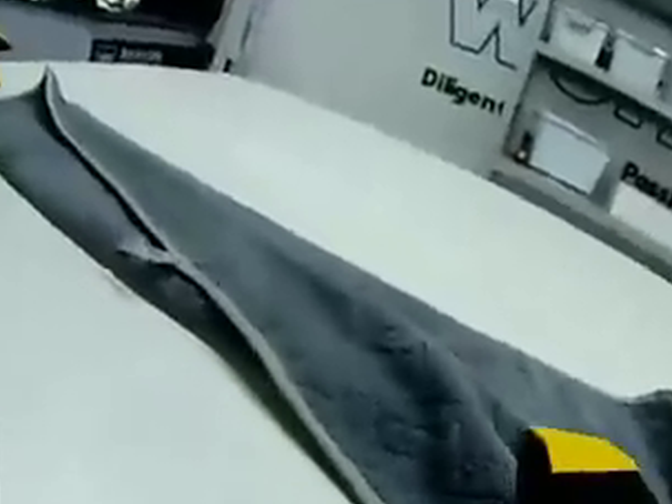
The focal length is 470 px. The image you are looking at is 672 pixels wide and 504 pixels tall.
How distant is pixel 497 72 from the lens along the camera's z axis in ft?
8.015

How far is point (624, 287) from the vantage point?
0.671 meters

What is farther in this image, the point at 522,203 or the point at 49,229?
the point at 522,203

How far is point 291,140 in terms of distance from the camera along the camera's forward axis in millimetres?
708

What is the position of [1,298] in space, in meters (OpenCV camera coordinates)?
(-0.163, 0.026, 0.189)

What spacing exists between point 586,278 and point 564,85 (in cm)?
213.8

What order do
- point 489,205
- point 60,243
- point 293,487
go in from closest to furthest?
1. point 293,487
2. point 60,243
3. point 489,205

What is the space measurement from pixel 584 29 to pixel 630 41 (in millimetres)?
239

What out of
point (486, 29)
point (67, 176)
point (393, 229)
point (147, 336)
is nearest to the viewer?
point (147, 336)

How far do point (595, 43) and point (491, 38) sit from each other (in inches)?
28.71

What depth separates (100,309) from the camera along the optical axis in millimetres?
218

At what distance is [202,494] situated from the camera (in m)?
0.151

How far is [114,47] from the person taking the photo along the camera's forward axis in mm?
2103

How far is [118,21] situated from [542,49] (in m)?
2.112

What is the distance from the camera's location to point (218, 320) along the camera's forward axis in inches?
9.72

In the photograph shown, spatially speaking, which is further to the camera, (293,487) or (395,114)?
(395,114)

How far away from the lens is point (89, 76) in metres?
0.695

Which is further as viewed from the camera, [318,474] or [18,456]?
[318,474]

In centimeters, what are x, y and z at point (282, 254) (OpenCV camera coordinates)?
(-3.7, 0.2, 33.1)

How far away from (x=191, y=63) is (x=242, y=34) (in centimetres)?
37.7

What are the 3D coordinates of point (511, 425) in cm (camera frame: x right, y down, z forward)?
(9.8, 9.3, 23.2)

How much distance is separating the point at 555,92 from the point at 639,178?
691mm

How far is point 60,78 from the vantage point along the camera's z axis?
62.4 centimetres
